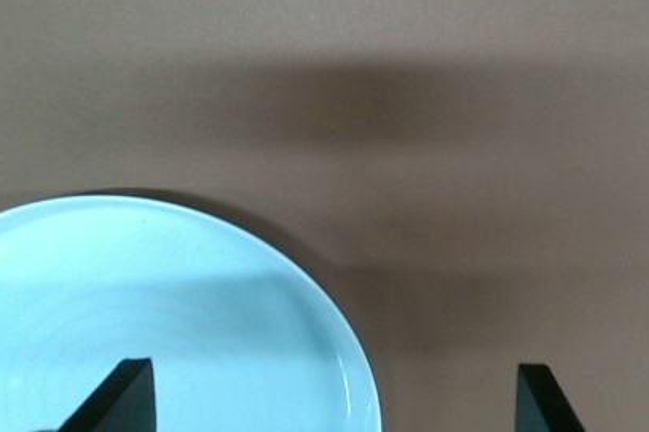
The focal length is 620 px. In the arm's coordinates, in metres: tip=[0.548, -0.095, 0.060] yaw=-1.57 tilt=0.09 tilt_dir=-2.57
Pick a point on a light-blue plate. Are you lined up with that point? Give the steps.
Light-blue plate: at (11, 319)
Spot straight below the gripper: (341, 276)
Gap right in the image ≈ -0.122 m
Gap up in the image ≈ -0.012 m
Image right, in the arm's axes = (cos(yaw), sin(yaw)) = (cos(-1.57), sin(-1.57)) = (0.001, -1.000)
Image up, in the arm's axes = (-sin(yaw), cos(yaw)) = (1.000, 0.001)
Move = gap right × image right + gap up × image up = -0.122 × (0.001, -1.000) + (-0.012) × (1.000, 0.001) = (-0.012, 0.122) m
Goal = tip + move = (0.548, -0.095) + (-0.012, 0.122) = (0.536, 0.027) m
Length of the move = √((-0.012)² + 0.122²) = 0.123 m
Lined up (within 0.02 m)? 0.123 ≥ 0.02, so no
